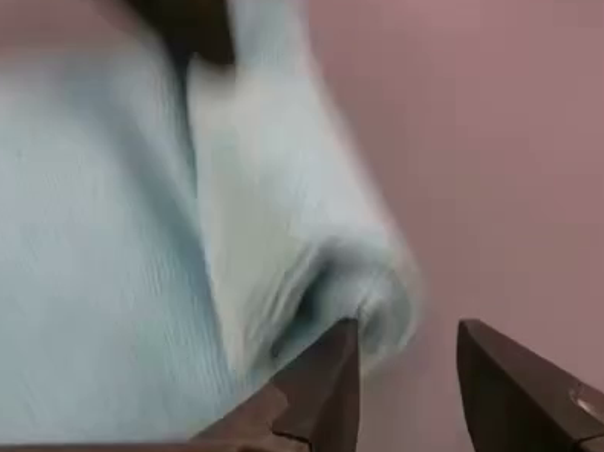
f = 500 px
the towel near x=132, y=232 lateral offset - 9 cm left
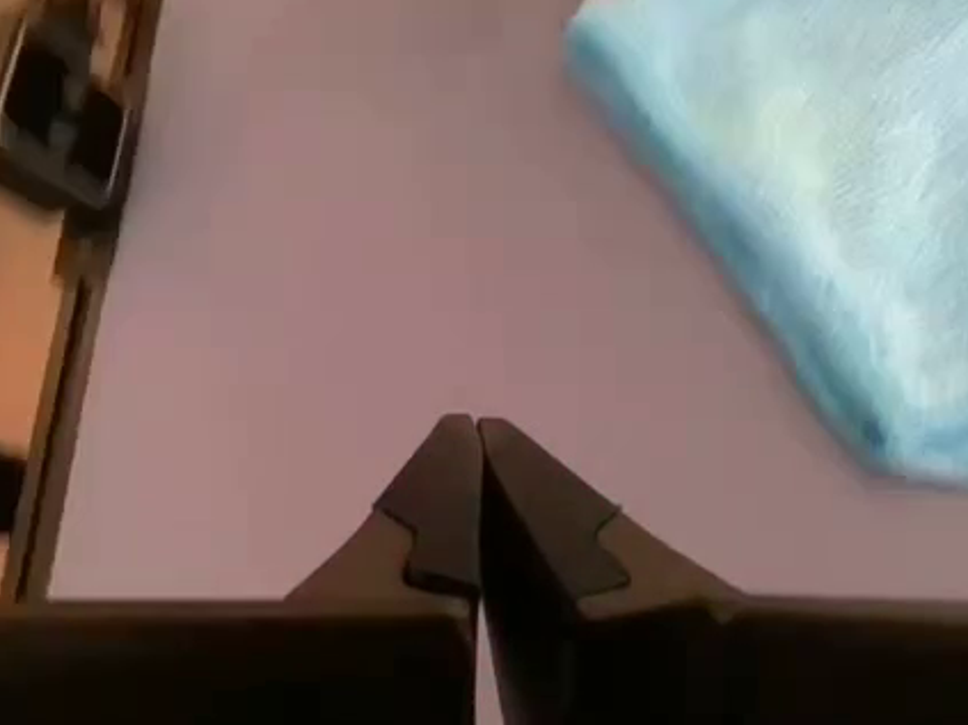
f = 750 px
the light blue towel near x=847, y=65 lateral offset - 10 cm right
